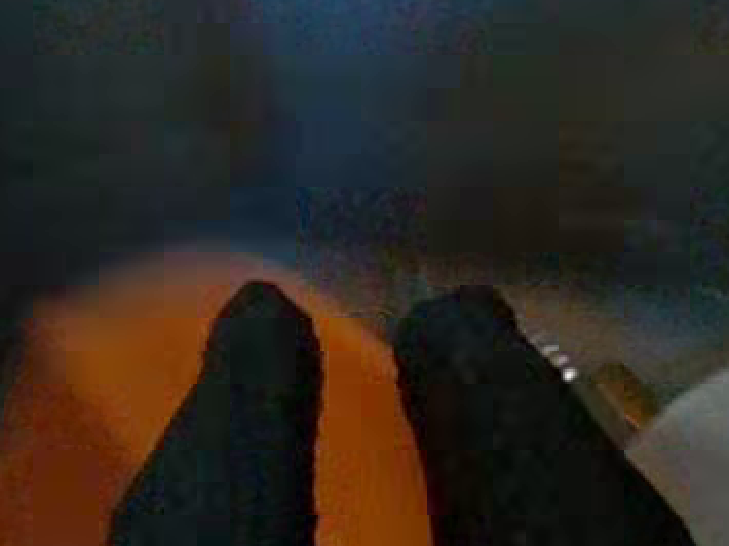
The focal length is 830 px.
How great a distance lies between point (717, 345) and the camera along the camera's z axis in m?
0.376

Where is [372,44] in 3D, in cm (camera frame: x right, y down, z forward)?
(0.3, -9.5, 34.4)

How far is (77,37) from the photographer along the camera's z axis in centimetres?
29.8

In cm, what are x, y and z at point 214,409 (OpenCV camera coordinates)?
(-1.4, 1.2, 7.3)

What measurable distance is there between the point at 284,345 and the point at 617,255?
32.2 centimetres

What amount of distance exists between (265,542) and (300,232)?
0.332 meters

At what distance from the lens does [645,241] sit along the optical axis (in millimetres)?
379

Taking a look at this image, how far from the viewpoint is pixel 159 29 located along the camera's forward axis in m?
0.319

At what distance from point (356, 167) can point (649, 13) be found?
0.135 metres

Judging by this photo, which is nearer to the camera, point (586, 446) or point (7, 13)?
point (586, 446)

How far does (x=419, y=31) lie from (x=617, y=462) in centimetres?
29.5

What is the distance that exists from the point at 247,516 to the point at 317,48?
0.304 m

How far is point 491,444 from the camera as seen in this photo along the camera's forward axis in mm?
69

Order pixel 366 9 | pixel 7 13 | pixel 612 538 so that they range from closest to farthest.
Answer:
pixel 612 538
pixel 7 13
pixel 366 9

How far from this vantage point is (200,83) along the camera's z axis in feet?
1.107

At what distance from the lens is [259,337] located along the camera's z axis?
0.087 m

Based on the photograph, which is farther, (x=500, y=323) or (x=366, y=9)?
(x=366, y=9)

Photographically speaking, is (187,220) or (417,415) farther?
(187,220)

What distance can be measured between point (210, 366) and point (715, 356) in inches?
13.20

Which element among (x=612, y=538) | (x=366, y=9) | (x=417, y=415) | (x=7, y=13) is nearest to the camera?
(x=612, y=538)

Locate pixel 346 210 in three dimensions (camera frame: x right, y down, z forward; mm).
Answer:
(-10, -29, 385)

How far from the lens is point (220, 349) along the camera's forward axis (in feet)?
0.283

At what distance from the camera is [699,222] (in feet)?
1.216
